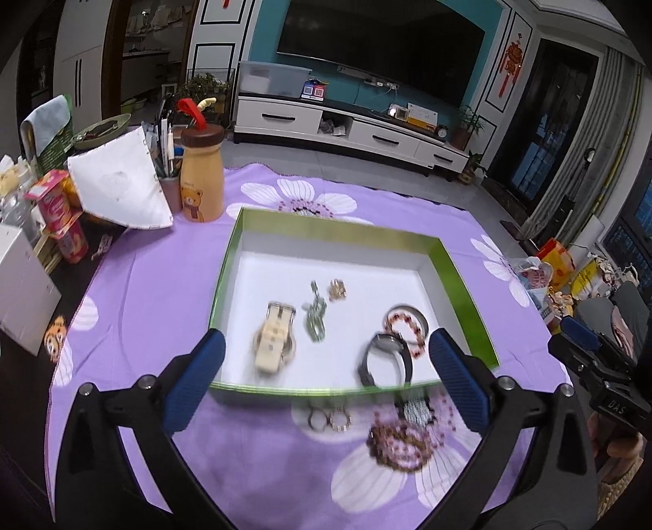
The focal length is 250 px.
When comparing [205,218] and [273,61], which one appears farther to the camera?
[273,61]

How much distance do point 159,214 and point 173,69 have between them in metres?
3.725

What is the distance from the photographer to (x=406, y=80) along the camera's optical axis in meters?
1.621

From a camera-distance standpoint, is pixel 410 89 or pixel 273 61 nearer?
pixel 273 61

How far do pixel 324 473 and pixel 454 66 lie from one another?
2.576 metres

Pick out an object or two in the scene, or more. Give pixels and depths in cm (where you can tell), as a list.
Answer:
- dark watch (385, 359): 26.3 cm
- green chain (315, 316)
- red bead bracelet (406, 326)
- green-rimmed box (334, 228): 31.2 cm
- bear-print bottle (202, 175): 30.3 cm
- cream watch (274, 343): 19.0 cm

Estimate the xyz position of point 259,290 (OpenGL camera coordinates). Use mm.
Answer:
(-80, -38, -291)

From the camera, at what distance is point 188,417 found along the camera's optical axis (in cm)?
6.7

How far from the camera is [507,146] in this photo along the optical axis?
6.968 feet

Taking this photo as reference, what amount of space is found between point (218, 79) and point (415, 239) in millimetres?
2000

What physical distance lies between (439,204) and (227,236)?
54.0 centimetres

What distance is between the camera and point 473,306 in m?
0.254

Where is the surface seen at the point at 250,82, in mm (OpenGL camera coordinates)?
(-511, 1186, -1333)

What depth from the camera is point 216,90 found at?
1394 mm

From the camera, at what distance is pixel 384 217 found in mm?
485

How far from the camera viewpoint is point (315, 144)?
5.795 ft

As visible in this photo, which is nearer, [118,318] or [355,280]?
[118,318]

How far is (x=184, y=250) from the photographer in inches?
11.87
